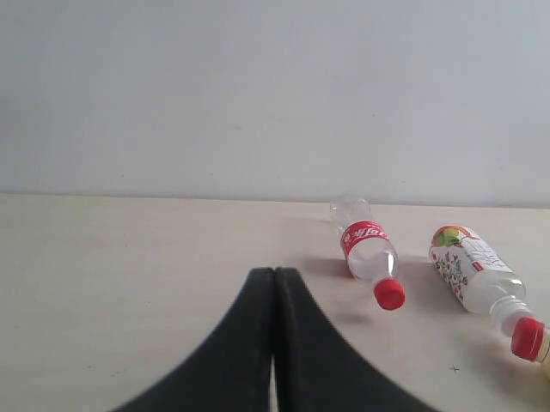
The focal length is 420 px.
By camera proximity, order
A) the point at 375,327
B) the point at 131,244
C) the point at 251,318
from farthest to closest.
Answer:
the point at 131,244
the point at 375,327
the point at 251,318

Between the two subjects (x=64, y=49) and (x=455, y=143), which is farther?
(x=455, y=143)

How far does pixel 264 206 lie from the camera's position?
0.69 meters

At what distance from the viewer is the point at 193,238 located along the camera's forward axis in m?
0.58

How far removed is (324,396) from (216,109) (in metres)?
0.61

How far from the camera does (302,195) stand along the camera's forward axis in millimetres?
736

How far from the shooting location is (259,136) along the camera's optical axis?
67.7cm

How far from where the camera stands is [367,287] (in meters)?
0.51

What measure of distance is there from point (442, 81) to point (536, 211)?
0.33 metres

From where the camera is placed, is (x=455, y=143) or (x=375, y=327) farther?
(x=455, y=143)

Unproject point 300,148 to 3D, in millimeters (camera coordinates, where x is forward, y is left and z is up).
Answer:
(696, -44, 64)

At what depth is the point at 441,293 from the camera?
1.687 feet

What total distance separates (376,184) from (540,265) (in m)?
0.27

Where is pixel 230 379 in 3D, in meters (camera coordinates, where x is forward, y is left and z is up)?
(0.066, 0.007, -0.030)

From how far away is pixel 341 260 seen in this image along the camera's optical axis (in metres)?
0.56

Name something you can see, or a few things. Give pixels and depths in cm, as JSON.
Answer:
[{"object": "green-orange label", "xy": [474, 269], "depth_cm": 47.4}]

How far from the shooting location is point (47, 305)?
431 millimetres

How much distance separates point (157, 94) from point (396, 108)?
378 millimetres
